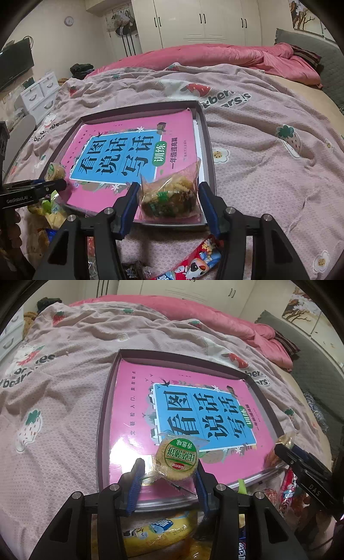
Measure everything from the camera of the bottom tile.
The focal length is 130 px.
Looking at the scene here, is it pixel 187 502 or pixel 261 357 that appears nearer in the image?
pixel 187 502

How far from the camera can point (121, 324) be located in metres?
0.267

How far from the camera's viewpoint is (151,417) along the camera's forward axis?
0.540 ft

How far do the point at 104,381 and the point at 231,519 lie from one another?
0.694ft

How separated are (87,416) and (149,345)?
0.216m

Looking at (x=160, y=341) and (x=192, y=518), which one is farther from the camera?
(x=160, y=341)

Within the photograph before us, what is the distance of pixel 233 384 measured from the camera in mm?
264

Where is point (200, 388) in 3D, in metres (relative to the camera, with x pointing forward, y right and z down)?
(0.224, 0.056, -0.070)

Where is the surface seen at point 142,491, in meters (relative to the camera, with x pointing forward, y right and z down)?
(0.116, -0.026, 0.062)

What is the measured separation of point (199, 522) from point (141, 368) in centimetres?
23.7

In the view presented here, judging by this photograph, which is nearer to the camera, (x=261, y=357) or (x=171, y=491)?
(x=171, y=491)

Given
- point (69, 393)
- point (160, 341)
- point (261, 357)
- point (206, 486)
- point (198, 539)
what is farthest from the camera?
point (261, 357)

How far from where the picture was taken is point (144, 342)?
0.260 metres

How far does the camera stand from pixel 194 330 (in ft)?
1.201

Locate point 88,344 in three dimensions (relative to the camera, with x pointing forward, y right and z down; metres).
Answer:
(0.206, -0.173, -0.179)

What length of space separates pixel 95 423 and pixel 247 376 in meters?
0.332

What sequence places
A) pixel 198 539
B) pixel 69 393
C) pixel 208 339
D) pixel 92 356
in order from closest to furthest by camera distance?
pixel 198 539, pixel 69 393, pixel 92 356, pixel 208 339

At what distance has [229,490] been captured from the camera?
2.81 inches

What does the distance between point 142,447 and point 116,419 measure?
0.046 meters

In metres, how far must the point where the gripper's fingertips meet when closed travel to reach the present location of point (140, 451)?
0.033

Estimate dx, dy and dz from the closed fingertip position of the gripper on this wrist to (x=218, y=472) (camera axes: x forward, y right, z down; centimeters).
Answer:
(1.8, 6.0, 1.9)

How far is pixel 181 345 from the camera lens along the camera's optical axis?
0.295 metres

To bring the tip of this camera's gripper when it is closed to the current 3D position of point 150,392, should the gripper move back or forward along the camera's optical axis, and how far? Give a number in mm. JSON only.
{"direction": "forward", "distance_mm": 56}

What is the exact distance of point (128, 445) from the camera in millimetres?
138

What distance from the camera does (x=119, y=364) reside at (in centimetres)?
19.0

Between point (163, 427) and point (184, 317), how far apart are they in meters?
0.567

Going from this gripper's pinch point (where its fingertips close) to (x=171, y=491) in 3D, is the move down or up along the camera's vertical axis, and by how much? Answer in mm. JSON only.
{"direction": "down", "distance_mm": 29}
